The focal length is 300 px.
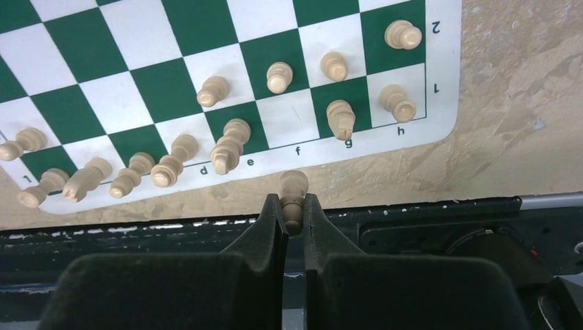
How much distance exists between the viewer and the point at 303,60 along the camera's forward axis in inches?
7.32

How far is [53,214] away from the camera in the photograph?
9.79 inches

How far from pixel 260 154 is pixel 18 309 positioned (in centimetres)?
31.0

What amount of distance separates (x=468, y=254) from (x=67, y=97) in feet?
1.015

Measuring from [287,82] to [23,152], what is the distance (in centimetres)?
20.0

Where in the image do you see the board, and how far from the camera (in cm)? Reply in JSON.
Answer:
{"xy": [172, 90], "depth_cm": 19.5}

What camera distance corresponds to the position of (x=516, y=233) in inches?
9.44

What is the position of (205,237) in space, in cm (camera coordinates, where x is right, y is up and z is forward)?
(-7.9, -5.8, 25.7)

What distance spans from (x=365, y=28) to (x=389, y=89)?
0.131 feet

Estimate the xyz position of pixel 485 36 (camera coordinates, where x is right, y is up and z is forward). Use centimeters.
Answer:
(11.4, 8.1, 18.0)

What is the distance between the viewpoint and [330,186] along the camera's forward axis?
23.5 cm

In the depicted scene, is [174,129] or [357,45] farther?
[174,129]

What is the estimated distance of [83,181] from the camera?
201mm

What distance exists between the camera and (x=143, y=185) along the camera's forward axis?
232 mm

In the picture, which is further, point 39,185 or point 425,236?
point 425,236

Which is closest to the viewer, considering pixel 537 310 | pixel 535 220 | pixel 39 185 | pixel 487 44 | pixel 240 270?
pixel 240 270

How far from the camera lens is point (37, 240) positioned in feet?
0.853

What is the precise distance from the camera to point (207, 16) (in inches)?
6.84
